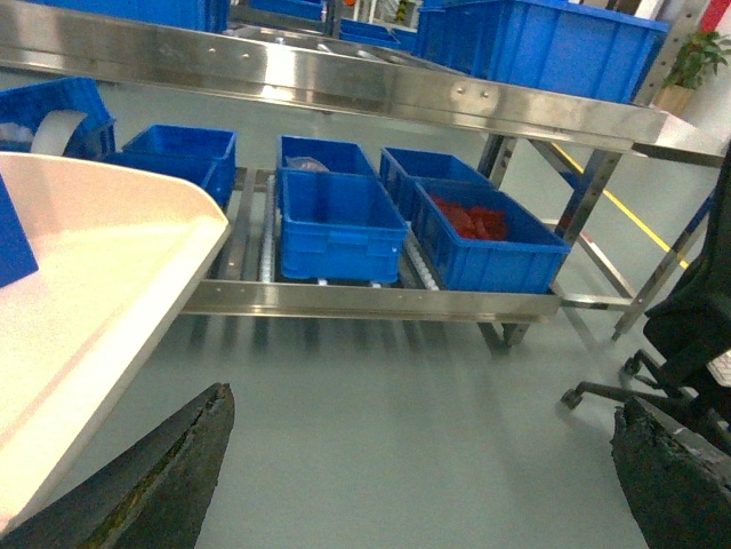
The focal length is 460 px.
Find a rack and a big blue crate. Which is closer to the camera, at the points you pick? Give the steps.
Rack: at (450, 96), depth ~ 96.3 cm
Big blue crate: at (521, 263), depth ~ 139.9 cm
Comparison: 96.3 < 139.9
Closer: rack
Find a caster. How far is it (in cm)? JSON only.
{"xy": [572, 399], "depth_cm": 151.4}
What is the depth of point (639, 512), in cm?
8.9
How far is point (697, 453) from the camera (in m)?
0.077
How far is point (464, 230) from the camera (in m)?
1.573
